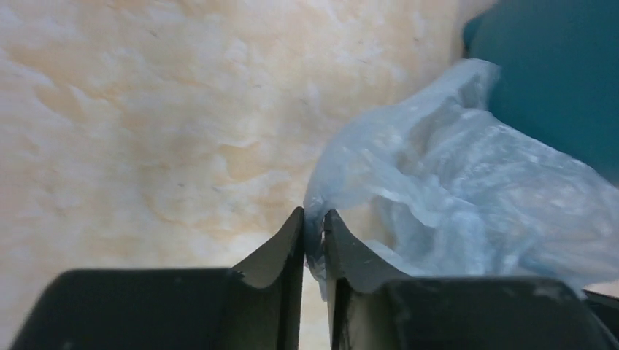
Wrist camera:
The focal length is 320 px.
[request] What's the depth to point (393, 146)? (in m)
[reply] Its depth is about 0.215 m.
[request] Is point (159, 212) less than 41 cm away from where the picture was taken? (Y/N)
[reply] Y.
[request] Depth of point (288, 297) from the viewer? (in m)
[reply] About 0.075 m.
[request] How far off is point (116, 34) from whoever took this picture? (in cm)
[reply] Roughly 19.2 cm.
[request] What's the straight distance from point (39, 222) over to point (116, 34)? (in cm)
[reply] Roughly 12.0 cm in a straight line.
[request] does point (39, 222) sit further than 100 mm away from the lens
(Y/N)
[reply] Y.
